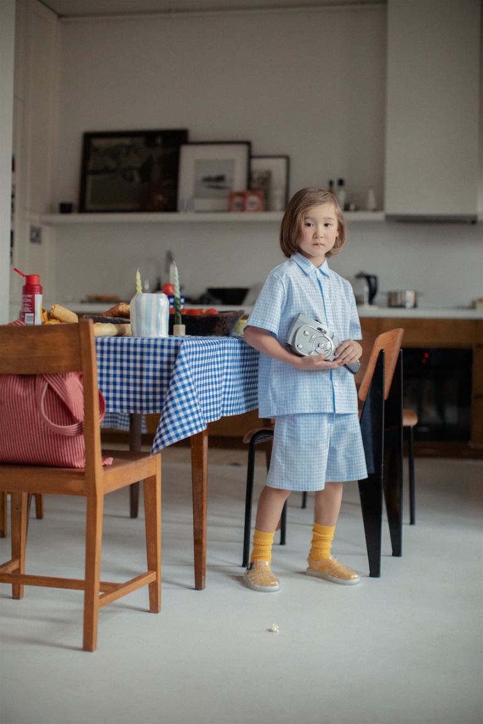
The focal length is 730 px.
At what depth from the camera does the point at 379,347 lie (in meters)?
2.10

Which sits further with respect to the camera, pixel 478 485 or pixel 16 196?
pixel 16 196

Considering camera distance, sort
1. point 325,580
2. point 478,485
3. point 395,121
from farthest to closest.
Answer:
point 395,121, point 478,485, point 325,580

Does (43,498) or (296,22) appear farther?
(296,22)

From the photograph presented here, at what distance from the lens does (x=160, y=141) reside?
16.3ft

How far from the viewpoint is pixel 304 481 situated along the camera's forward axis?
1.94 metres

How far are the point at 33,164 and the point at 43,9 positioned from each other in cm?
102

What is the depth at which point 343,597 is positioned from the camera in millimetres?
1938

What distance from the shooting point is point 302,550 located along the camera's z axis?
7.85 feet

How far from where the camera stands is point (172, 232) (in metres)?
5.02

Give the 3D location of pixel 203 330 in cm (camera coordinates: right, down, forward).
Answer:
(-12, -10, 224)

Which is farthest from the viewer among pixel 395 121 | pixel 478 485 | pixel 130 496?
pixel 395 121

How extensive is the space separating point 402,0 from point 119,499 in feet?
11.1

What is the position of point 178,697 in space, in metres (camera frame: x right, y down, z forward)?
(-0.12, 0.62, 1.36)

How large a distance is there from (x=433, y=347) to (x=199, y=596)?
2.73 metres

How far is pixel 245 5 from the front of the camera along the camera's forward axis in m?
4.80

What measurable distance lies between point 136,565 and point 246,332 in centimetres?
79

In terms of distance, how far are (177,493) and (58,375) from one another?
1.81 metres

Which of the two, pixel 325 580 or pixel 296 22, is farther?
pixel 296 22

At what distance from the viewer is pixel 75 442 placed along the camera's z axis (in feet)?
4.96

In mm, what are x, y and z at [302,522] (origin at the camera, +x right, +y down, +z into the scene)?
(230, 610, 2781)

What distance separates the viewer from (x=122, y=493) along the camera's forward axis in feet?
10.6

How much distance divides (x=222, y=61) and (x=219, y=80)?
0.13m
